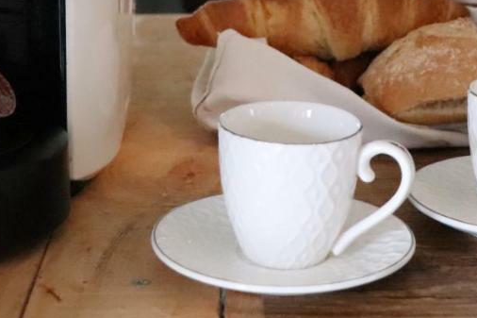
- viewer distance to the croissant: 106 cm
- distance from camera to the white saucer at x=227, y=267: 86 cm
- farther from lens, point x=377, y=25 or point x=34, y=222: point x=377, y=25
- point x=7, y=198 distance from lens: 88 cm
- lens-to-point x=465, y=45 distance: 102 cm
- range the white saucer at x=227, y=267 to the croissant at x=325, y=14: 23 cm
